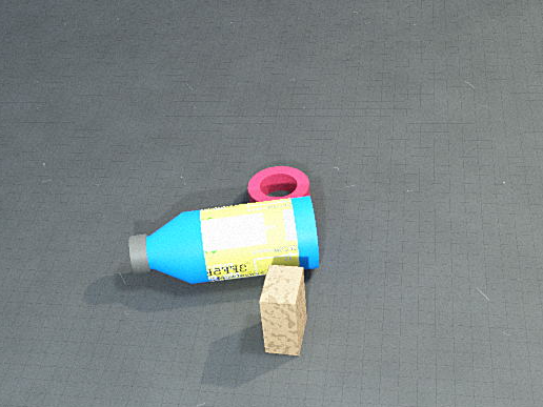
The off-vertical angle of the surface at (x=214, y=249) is 35°.
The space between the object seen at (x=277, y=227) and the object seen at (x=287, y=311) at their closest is 29 millimetres.
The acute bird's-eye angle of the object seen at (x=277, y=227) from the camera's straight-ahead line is 88°.
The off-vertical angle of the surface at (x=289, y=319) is 0°.
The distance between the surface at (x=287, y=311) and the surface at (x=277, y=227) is 81 millimetres.
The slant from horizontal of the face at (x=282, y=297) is 2°.
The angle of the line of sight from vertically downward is 50°.
